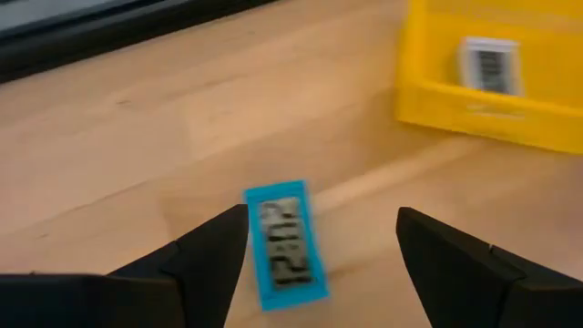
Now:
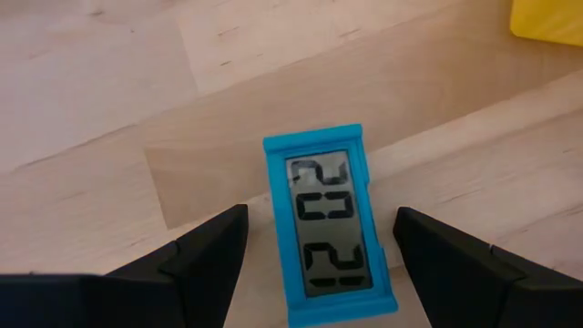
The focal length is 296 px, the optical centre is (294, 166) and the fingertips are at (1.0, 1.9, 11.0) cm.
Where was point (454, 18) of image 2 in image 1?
[364, 109]
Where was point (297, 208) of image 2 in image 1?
[266, 233]
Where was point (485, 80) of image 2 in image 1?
[383, 149]
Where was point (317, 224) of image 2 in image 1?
[279, 243]
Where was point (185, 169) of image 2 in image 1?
[187, 211]
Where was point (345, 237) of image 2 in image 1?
[297, 251]
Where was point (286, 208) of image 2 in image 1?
[257, 233]
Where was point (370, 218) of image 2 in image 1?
[309, 238]
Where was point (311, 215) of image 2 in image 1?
[276, 238]
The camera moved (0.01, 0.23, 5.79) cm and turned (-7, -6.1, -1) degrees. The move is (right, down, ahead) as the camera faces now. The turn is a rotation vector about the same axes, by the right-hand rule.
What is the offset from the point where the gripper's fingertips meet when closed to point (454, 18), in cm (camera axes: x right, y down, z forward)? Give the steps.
In image 1: (364, 109)
Lens distortion: small
Without the rotation = (364, 109) rotated by (7, 6.1, 1) degrees = (403, 69)
Disparity in x = 403 − 454 = -51 px
Pixels from centre = 403 − 294 = 109 px
Depth = (focal length × move right − pixels from centre × move ahead) ÷ disparity = (296 × 0.01 − 109 × 5.79) ÷ (-51) = (2.96 − 631.11) ÷ (-51) = -628.15 ÷ (-51) = 12.3 cm
Right of the camera = (x − centre x) × depth ÷ focal length = (454 − 294) × 12.3 ÷ 296 = 6.6 cm
Down from the camera = (y − centre y) × depth ÷ focal length = (18 − 166) × 12.3 ÷ 296 = -6.2 cm
From the fingertips = (right, down, depth) − fingertips = (6.6, -6.2, 12.3) − (1.0, 1.9, 11.0) = (5.6, -8.1, 1.3) cm
Between the fingers? no
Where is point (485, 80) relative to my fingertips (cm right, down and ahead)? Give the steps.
In image 1: (383, 149)
Lens distortion: small
Without the rotation = (383, 149) rotated by (7, 6.1, 1) degrees = (421, 113)
Disparity in x = 421 − 485 = -64 px
Pixels from centre = 421 − 294 = 127 px
Depth = (focal length × move right − pixels from centre × move ahead) ÷ disparity = (296 × 0.01 − 127 × 5.79) ÷ (-64) = (2.96 − 735.33) ÷ (-64) = -732.37 ÷ (-64) = 11.4 cm
Right of the camera = (x − centre x) × depth ÷ focal length = (485 − 294) × 11.4 ÷ 296 = 7.4 cm
Down from the camera = (y − centre y) × depth ÷ focal length = (80 − 166) × 11.4 ÷ 296 = -3.3 cm
From the fingertips = (right, down, depth) − fingertips = (7.4, -3.3, 11.4) − (1.0, 1.9, 11.0) = (6.4, -5.2, 0.4) cm
Between the fingers? no
